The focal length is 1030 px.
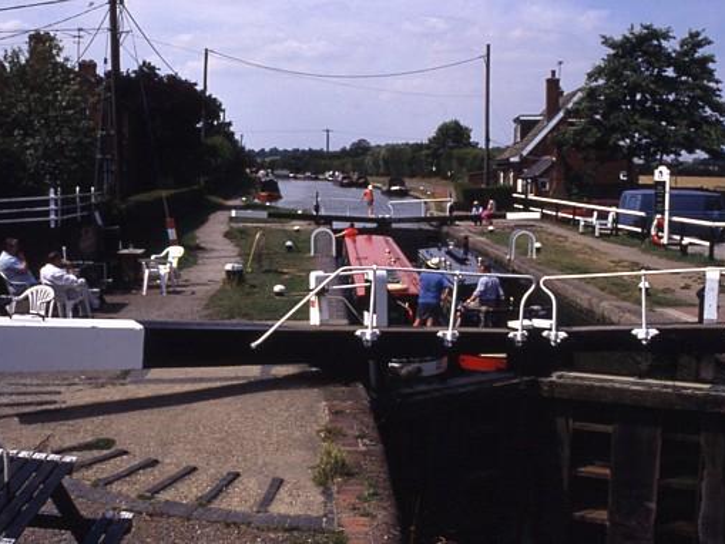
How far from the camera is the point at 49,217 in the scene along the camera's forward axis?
1984 cm

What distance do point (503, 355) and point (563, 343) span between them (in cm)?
208

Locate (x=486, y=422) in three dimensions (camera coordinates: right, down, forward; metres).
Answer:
(1.56, 1.90, 12.97)

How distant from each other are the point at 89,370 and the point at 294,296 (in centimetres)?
709

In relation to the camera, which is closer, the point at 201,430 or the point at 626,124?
the point at 201,430

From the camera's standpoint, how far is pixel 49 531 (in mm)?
6791

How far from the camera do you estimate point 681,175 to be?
7507cm

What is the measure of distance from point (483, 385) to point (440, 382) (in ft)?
2.13

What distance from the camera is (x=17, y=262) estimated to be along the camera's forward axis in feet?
46.8

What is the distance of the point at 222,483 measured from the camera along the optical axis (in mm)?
7820

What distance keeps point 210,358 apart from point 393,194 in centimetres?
6115

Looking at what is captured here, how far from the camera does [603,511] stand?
1236cm

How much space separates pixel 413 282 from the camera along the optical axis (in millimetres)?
17679

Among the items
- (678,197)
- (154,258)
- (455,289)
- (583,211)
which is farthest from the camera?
(583,211)

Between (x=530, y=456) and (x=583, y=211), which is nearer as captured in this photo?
(x=530, y=456)

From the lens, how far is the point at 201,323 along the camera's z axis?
11.1 meters

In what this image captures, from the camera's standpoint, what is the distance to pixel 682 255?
25.3m

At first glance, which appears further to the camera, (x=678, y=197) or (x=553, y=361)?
(x=678, y=197)

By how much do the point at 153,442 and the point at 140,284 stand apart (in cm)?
1122

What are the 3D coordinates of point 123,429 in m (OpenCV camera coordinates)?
(-2.15, 1.42, 9.27)

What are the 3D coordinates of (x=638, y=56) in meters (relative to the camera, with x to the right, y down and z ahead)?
(12.62, -9.86, 46.87)

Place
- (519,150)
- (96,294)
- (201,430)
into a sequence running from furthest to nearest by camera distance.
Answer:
(519,150)
(96,294)
(201,430)

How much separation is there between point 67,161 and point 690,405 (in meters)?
20.7
